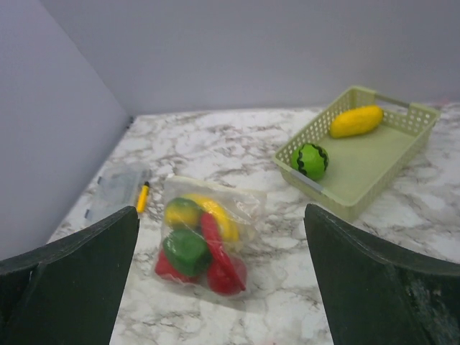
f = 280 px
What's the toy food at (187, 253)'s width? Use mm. 93
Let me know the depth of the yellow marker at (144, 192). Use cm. 79
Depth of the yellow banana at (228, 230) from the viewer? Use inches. 21
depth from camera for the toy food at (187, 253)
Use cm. 50
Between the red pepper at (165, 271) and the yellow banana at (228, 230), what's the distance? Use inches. 6
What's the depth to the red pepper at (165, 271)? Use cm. 55
